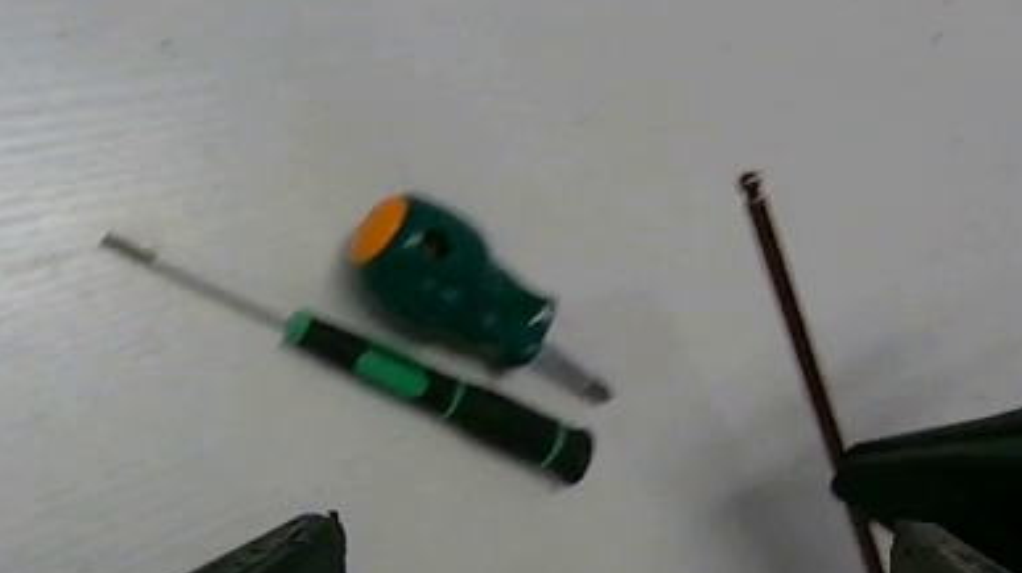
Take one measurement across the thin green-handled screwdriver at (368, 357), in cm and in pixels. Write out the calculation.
Physical size ≈ 14.7 cm
Endpoints: (110, 233), (588, 463)
Apparent size = √((588 − 110)² + (463 − 233)²) = 530 px
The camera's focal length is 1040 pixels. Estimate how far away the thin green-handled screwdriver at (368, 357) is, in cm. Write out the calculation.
Distance = focal length × physical size / apparent size = 1040 × 14.7 / 530 = 28.8 cm
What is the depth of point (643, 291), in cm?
35.9
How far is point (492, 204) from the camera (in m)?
0.326
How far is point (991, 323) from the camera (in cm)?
47.7
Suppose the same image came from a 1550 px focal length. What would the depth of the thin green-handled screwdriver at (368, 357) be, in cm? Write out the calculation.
Distance = focal length × physical size / apparent size = 1550 × 14.7 / 530 = 43.0 cm
